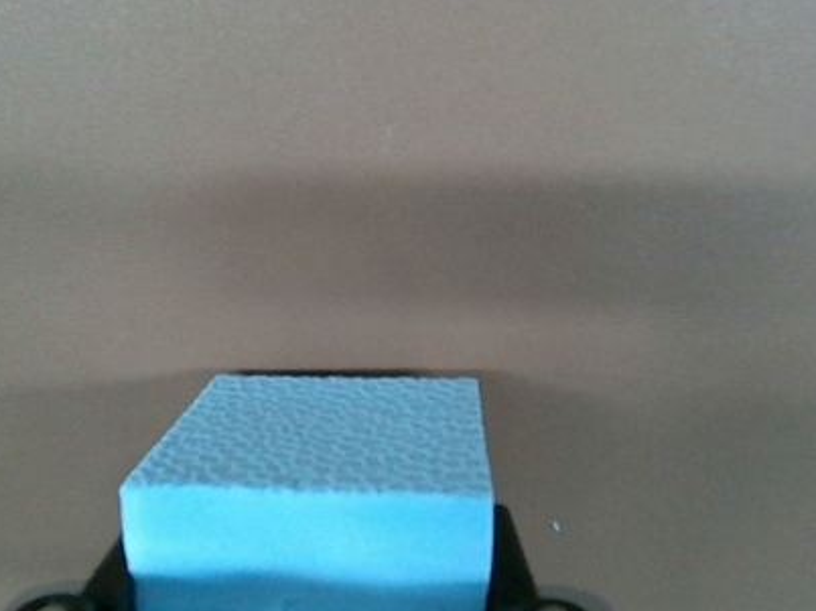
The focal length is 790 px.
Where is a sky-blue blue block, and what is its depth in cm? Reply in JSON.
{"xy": [307, 516], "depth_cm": 12.0}
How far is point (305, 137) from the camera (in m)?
0.176
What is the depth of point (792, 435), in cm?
19.9
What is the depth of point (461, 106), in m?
0.176
